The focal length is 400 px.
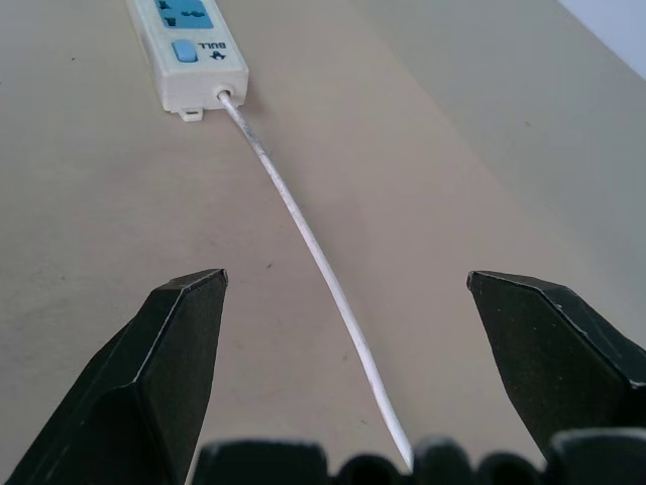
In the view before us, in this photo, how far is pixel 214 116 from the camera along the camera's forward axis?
265 mm

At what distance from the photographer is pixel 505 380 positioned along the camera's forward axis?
0.09 meters

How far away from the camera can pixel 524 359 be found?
0.08m

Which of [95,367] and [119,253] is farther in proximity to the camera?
[119,253]

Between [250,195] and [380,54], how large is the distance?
203 mm

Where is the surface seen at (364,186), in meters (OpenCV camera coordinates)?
(0.032, -0.037, 0.267)

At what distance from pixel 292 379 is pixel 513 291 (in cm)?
13.2

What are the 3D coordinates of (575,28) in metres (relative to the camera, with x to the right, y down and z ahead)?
(0.321, -0.266, 0.490)

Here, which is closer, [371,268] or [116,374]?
[116,374]

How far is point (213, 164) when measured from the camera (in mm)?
246

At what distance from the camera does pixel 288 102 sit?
0.938 feet

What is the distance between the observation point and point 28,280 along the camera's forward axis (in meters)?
0.19

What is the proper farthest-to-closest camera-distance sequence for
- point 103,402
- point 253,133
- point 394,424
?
point 253,133, point 394,424, point 103,402

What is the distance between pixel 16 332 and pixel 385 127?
261 mm

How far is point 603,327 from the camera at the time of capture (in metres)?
0.07

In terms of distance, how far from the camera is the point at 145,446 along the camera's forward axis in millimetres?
63

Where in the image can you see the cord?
(302,217)
